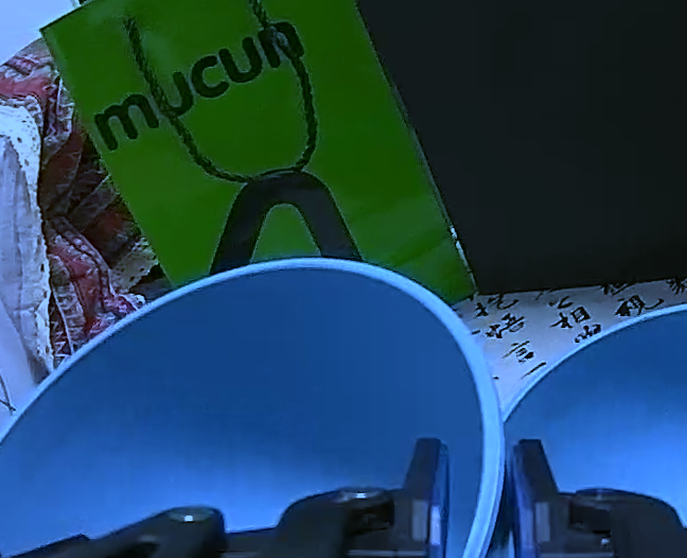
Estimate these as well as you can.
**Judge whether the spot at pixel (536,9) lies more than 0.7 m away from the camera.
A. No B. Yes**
A. No

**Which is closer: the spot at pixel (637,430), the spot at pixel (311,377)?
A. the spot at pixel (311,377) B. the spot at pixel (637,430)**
A. the spot at pixel (311,377)

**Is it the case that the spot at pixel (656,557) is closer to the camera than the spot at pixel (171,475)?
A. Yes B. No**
A. Yes

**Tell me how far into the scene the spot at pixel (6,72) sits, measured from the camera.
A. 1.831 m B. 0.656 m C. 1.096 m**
C. 1.096 m

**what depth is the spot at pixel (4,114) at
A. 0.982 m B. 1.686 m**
A. 0.982 m

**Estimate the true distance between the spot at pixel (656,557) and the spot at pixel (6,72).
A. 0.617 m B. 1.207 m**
B. 1.207 m

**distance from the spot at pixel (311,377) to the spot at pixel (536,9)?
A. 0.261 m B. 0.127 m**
A. 0.261 m

